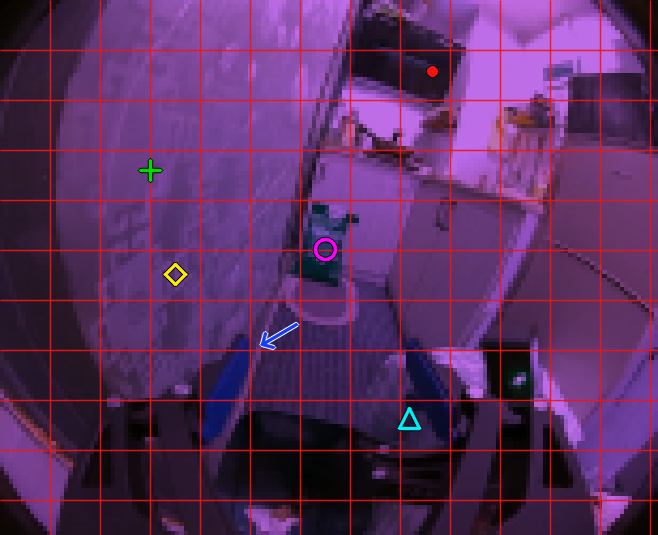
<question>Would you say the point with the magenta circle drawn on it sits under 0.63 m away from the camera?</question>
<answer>no</answer>
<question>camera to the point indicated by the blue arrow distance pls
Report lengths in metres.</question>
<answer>0.802 m</answer>
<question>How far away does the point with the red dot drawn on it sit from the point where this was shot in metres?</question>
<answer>1.252 m</answer>
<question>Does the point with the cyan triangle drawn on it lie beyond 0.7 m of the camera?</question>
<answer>no</answer>
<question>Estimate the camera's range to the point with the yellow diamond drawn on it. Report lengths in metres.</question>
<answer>0.199 m</answer>
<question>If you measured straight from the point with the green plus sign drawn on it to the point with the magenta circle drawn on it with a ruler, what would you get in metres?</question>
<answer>1.248 m</answer>
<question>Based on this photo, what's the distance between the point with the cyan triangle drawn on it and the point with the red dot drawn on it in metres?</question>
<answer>1.991 m</answer>
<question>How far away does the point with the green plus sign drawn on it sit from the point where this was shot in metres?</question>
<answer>0.125 m</answer>
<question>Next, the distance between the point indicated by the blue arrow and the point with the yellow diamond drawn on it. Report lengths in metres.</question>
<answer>0.653 m</answer>
